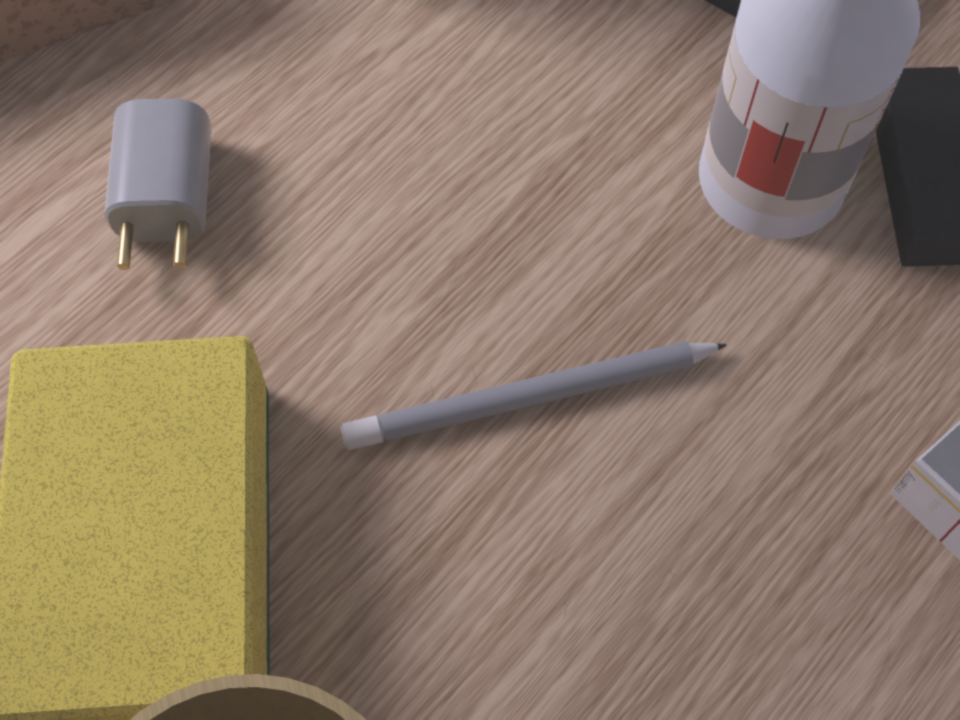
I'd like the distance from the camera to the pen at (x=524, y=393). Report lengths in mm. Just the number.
450
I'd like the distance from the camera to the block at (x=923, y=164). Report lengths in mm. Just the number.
480
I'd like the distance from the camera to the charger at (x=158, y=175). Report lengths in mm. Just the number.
466
